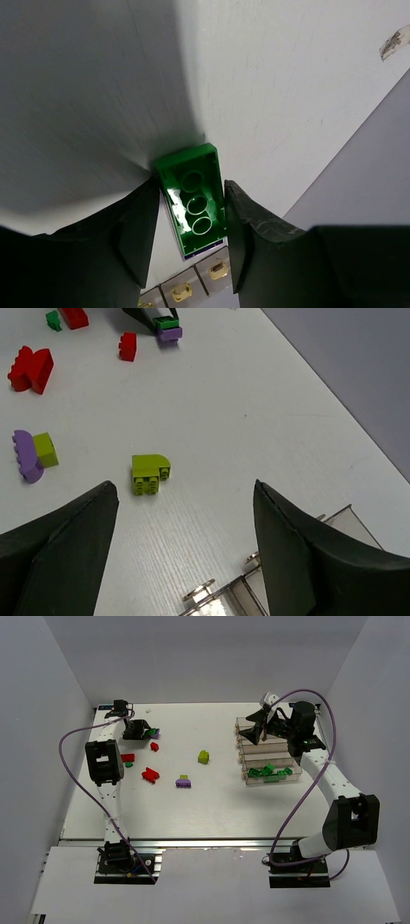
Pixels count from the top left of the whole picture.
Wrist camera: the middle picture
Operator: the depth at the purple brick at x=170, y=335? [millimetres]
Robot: about 552mm
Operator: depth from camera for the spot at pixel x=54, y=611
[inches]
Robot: about 3.4in
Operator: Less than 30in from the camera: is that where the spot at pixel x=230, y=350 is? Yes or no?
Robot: yes
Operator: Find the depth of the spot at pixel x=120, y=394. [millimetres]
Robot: about 509mm
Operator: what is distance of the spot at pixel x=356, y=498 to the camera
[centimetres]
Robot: about 48.0cm
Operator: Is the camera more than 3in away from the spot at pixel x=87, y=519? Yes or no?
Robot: yes
